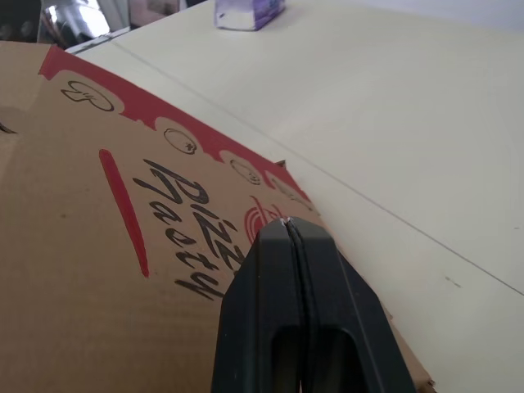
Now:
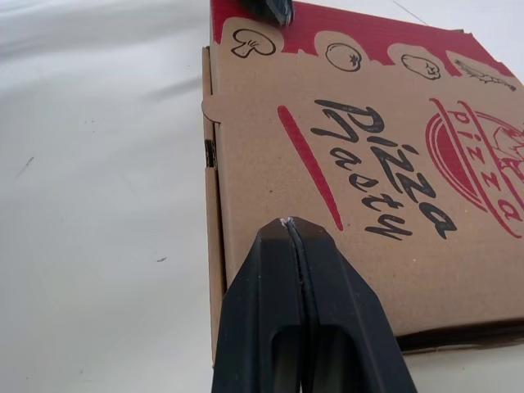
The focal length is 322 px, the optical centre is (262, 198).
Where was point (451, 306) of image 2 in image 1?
out of view
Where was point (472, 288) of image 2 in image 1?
out of view
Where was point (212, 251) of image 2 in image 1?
out of view
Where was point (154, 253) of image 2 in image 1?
out of view
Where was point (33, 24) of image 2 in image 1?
out of view
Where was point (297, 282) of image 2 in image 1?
on the gripper
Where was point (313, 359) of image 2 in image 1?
on the gripper
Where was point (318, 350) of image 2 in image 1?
on the gripper
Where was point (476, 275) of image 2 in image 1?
out of view
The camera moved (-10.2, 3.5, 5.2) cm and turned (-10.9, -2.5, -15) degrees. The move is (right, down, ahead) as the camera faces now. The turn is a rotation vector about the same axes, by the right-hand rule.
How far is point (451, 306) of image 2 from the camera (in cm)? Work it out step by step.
Match in image 1: out of view, so can't triangulate
Estimated depth ≈ 9.8 cm
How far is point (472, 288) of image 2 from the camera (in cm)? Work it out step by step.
Match in image 1: out of view, so can't triangulate
Estimated depth ≈ 10.3 cm
